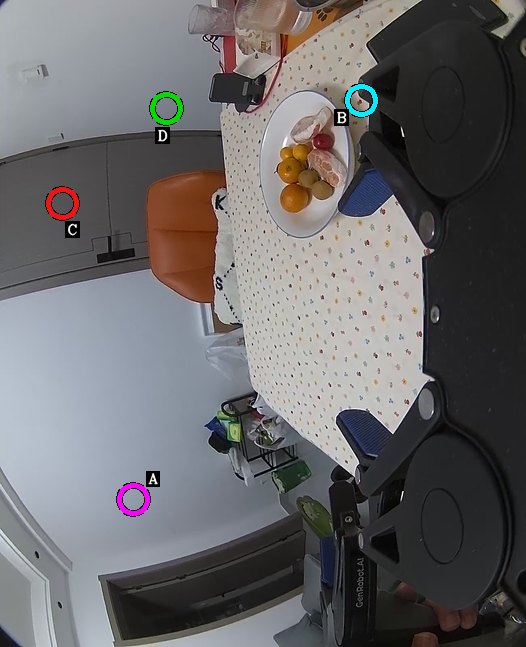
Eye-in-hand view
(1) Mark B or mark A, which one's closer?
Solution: Mark B is in front.
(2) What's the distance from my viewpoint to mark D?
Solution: Approximately 130 cm.
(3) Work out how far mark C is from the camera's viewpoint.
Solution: Depth: 142 cm.
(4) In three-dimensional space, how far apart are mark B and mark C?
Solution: roughly 181 cm
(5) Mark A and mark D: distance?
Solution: ~270 cm
